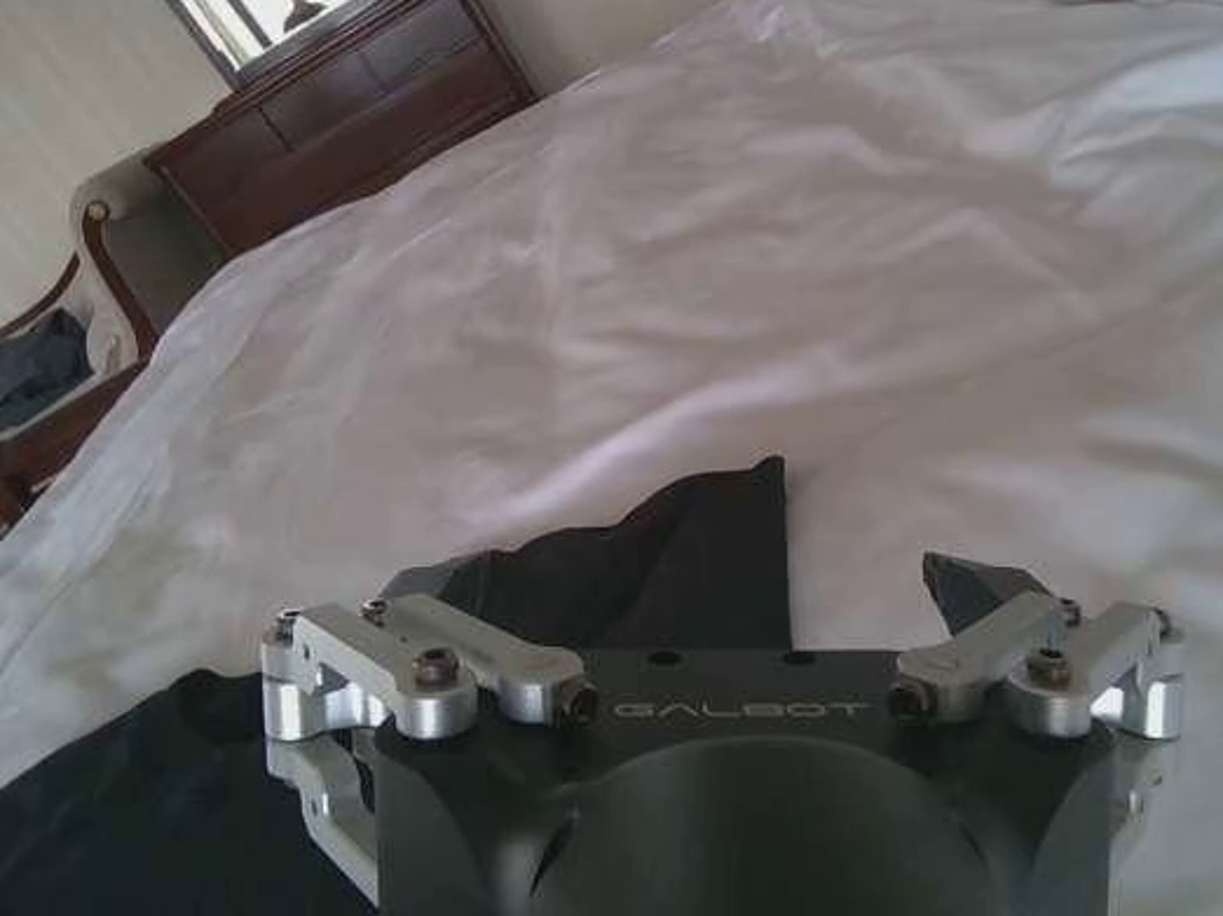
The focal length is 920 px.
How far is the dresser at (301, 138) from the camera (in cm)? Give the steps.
Physical span ≈ 112.0 cm
Edge pixels: (187, 204), (492, 30)
Apparent span = √((492 - 187)² + (204 - 30)²) = 351 px
Distance = focal length × physical span / apparent span = 920 × 112.0 / 351 = 293.6 cm
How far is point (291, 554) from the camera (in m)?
0.55
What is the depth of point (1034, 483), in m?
0.29
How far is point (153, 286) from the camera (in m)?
2.86
